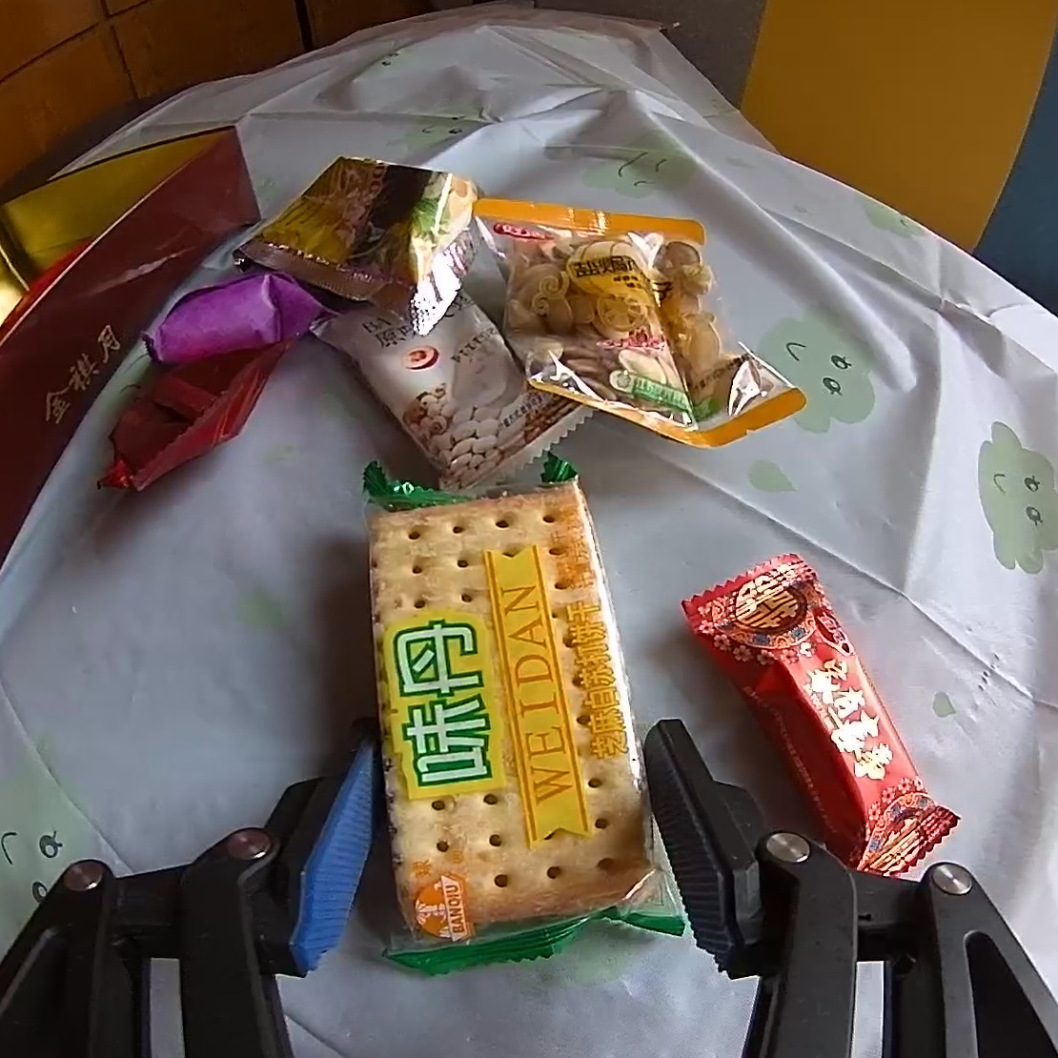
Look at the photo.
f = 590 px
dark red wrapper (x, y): (x=185, y=417)
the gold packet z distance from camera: 6.3 inches.
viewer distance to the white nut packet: 5.7 inches.
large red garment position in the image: Not in view.
